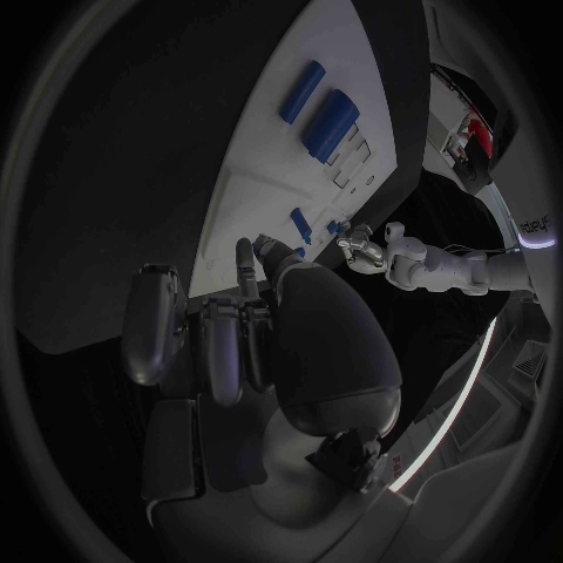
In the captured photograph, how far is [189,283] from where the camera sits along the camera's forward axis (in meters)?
0.247

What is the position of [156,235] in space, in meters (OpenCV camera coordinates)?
(-0.141, -0.042, 0.147)

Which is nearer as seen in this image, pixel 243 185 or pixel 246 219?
pixel 243 185

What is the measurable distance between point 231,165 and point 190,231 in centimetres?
8.5

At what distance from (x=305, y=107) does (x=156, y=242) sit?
204 mm

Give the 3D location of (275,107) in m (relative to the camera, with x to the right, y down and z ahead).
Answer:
(-0.003, -0.125, 0.109)

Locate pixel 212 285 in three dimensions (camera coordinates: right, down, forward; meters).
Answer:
(-0.125, 0.007, 0.287)

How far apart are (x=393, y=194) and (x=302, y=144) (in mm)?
492

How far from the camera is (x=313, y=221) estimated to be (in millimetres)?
304

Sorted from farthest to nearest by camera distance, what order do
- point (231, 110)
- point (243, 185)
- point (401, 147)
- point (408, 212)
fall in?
point (408, 212)
point (401, 147)
point (243, 185)
point (231, 110)

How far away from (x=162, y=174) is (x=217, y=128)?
0.060 metres

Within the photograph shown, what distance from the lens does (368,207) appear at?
1.343 feet

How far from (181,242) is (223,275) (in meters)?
0.108

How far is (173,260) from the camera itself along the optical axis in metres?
0.186

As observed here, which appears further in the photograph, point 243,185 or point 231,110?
point 243,185

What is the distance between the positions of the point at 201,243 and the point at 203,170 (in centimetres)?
8.1

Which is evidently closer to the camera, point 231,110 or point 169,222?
point 231,110

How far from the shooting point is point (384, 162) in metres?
0.249

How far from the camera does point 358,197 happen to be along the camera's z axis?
31.0 cm

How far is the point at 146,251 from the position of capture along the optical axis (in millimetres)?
152

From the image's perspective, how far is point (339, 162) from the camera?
181mm

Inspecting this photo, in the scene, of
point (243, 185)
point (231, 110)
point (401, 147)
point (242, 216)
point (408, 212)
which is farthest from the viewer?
point (408, 212)

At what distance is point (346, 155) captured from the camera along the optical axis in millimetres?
175
